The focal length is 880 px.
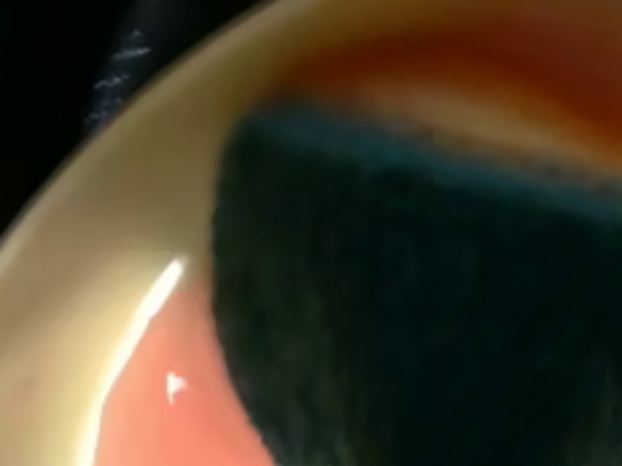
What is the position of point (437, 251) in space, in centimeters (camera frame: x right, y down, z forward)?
(1.2, 0.2, 8.5)

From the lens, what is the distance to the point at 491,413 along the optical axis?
0.083 meters

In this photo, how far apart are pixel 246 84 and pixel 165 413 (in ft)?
0.134

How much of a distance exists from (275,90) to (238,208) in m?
0.013

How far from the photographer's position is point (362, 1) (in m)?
0.086

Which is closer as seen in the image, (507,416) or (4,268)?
(507,416)

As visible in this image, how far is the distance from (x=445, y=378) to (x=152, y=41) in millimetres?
45

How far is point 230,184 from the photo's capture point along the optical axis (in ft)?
0.316

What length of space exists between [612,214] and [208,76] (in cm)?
4.4

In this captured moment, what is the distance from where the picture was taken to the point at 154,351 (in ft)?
0.345

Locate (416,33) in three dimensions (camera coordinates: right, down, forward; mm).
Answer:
(11, -20, 87)

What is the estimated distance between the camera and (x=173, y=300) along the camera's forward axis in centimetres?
10.3

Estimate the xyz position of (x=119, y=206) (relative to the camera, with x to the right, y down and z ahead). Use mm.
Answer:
(-20, -3, 99)

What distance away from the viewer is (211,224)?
0.099 m

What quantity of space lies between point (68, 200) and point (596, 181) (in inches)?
2.22

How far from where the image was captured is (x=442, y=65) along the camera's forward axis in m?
0.087

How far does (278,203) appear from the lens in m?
0.092

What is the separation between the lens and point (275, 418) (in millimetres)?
100

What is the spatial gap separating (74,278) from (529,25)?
0.187 feet
